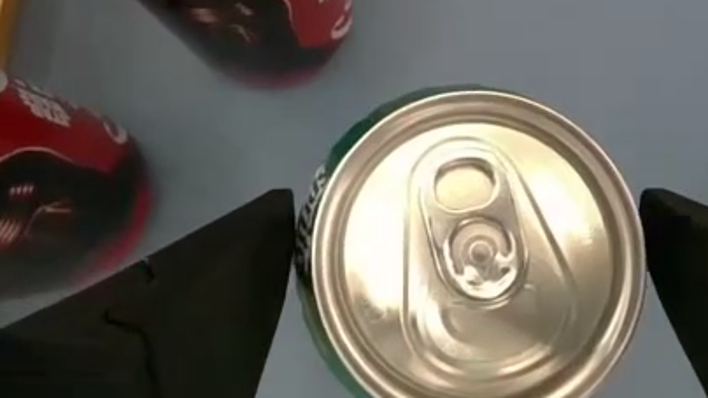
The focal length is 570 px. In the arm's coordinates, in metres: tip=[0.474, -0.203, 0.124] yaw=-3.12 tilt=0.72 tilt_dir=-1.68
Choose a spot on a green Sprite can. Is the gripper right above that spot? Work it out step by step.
Green Sprite can: at (467, 255)
Where the gripper would land: (467, 215)
Gap right in the image ≈ -0.004 m
Gap up in the image ≈ -0.010 m
Image right, in the arm's axes = (cos(yaw), sin(yaw)) = (cos(-3.12), sin(-3.12)) = (-1.000, -0.022)
Image up, in the arm's axes = (-sin(yaw), cos(yaw)) = (0.022, -1.000)
Move = gap right * image right + gap up * image up = -0.004 * (-1.000, -0.022) + (-0.010) * (0.022, -1.000) = (0.004, 0.010) m
New position = tip + move = (0.474, -0.203) + (0.004, 0.010) = (0.478, -0.193) m
Distance to move = sqrt(0.004^2 + 0.010^2) = 0.011 m
Lined up (within 0.02 m)? 0.011 < 0.02, so yes
